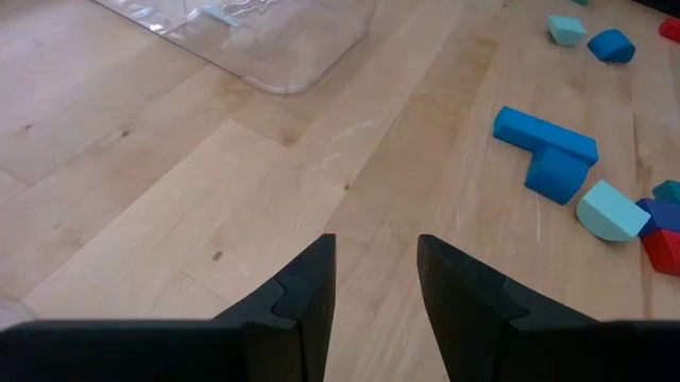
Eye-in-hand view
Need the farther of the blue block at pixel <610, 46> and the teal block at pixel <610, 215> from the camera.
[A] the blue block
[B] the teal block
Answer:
A
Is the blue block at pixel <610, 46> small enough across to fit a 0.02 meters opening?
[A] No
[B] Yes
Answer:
A
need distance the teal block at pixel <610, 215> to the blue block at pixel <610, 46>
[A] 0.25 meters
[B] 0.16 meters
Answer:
A
